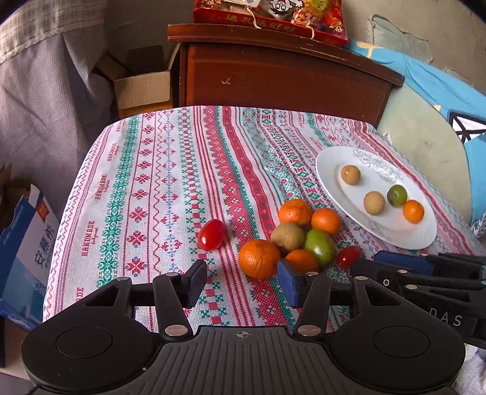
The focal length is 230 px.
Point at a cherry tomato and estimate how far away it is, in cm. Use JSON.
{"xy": [211, 235], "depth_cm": 18.5}
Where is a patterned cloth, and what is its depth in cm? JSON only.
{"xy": [161, 173], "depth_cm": 25.4}
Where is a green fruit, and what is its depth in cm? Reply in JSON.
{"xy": [319, 243], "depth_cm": 18.2}
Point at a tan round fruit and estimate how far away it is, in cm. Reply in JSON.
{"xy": [373, 202], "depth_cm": 23.4}
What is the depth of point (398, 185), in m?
0.256
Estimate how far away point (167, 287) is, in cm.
8.8
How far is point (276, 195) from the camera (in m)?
0.248
